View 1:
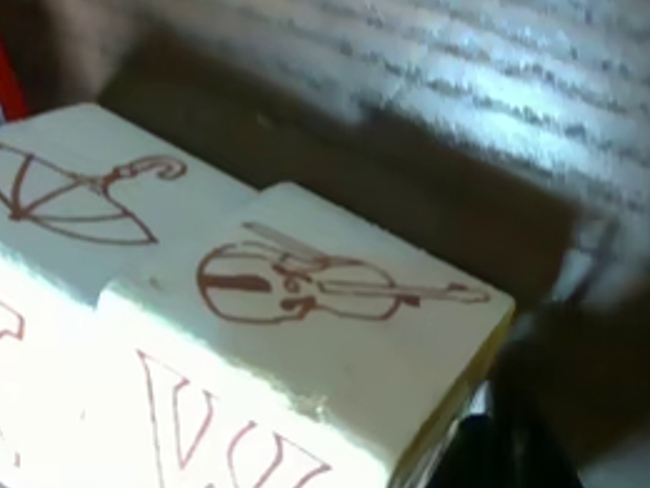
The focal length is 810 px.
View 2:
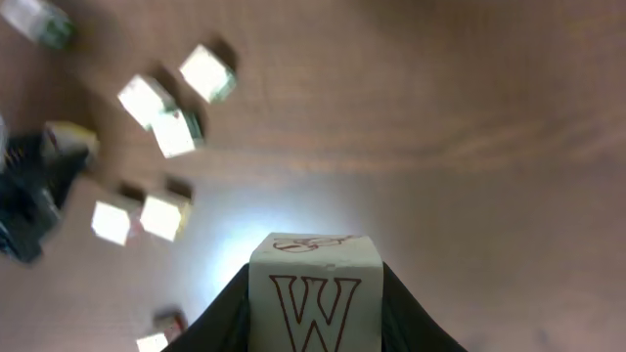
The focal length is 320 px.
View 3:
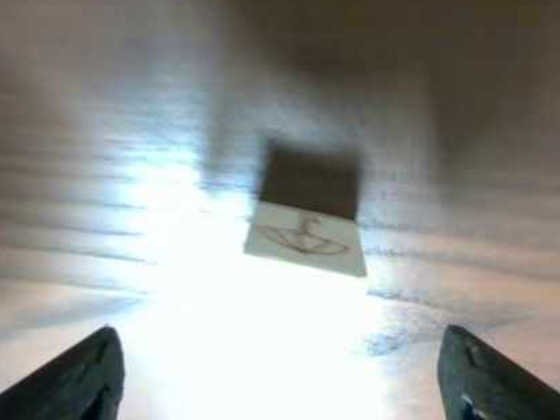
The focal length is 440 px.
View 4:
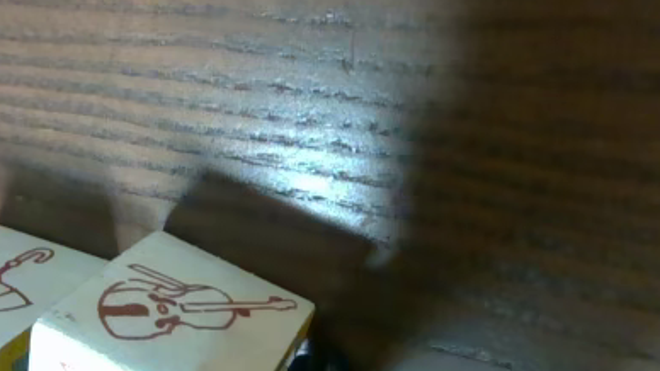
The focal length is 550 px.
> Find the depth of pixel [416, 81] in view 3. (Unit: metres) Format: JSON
{"result_m": 0.117}
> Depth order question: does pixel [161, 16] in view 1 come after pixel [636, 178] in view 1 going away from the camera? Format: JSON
{"result": true}
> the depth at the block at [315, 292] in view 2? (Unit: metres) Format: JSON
{"result_m": 0.079}
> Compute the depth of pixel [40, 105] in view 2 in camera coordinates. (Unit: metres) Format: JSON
{"result_m": 0.310}
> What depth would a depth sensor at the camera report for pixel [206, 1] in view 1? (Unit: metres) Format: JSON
{"result_m": 0.095}
